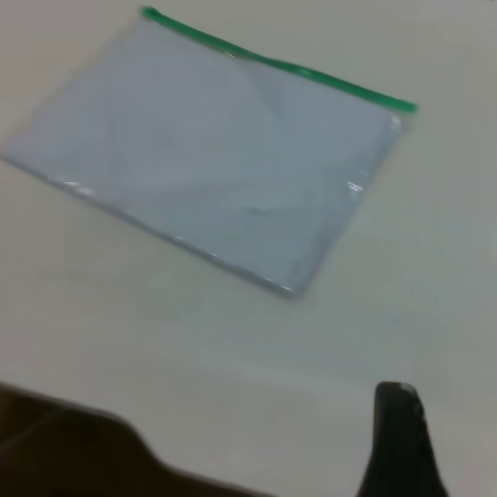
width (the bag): 30.9cm
